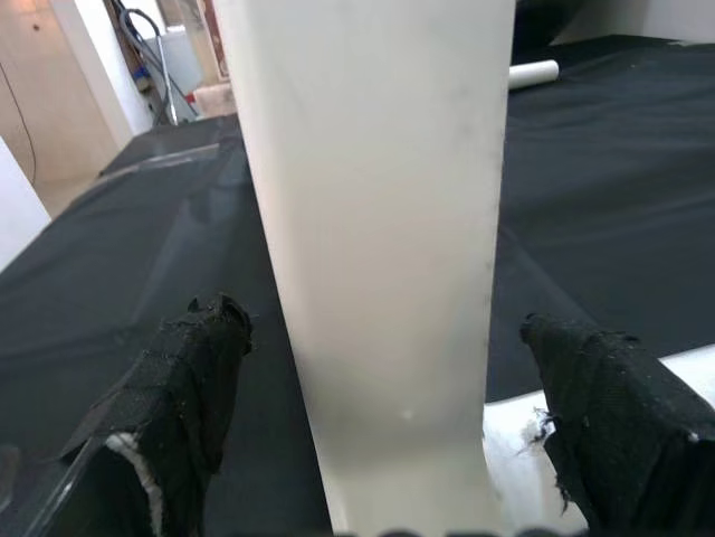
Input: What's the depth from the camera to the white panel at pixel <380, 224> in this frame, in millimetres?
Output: 73 mm.
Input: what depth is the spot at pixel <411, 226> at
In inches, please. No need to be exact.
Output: 3 in.
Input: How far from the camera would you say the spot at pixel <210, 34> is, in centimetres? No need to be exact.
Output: 86 cm.
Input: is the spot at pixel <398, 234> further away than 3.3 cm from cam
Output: Yep.
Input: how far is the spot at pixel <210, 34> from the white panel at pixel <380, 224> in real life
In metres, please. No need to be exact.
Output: 0.95 m.
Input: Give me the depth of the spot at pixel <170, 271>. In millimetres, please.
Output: 288 mm.
